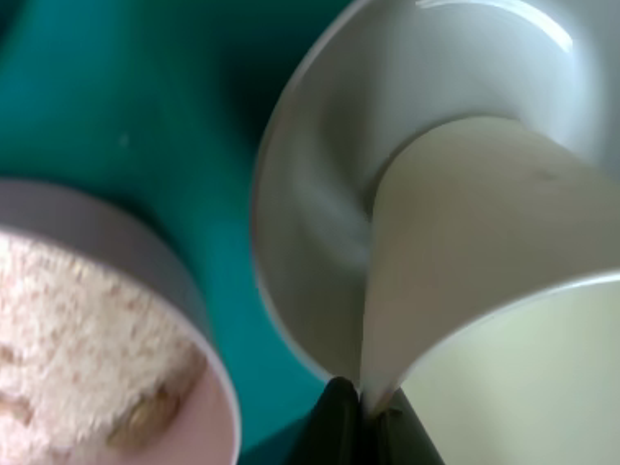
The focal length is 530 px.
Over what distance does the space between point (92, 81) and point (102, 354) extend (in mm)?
77

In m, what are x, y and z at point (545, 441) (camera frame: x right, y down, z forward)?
(0.051, 0.045, 0.111)

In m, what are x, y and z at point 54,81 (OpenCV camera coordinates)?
(-0.063, -0.038, 0.138)

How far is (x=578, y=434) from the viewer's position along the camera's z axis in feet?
0.359

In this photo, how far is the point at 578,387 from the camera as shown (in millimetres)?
113

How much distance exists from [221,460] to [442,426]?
0.066 metres

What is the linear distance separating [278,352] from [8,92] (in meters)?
0.111

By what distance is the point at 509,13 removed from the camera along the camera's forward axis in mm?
125

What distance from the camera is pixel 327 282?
0.156m

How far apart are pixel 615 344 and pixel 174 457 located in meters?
0.130

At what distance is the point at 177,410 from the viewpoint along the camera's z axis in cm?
17.5

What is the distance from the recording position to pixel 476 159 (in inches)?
4.44

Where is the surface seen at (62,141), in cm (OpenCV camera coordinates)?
(-6.4, -2.4, 14.5)

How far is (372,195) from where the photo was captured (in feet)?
0.503

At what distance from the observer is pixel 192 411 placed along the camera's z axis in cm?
16.9

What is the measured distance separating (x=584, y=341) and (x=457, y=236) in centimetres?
5.3

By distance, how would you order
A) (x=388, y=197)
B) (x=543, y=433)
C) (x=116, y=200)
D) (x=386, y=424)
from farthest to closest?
1. (x=116, y=200)
2. (x=388, y=197)
3. (x=543, y=433)
4. (x=386, y=424)

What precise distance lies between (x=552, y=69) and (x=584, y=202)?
0.061 meters

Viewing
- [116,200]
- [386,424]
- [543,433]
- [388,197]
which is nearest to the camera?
[386,424]

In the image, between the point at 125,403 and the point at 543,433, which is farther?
the point at 125,403

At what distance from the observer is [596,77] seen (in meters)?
0.127

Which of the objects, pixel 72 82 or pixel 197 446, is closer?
pixel 72 82
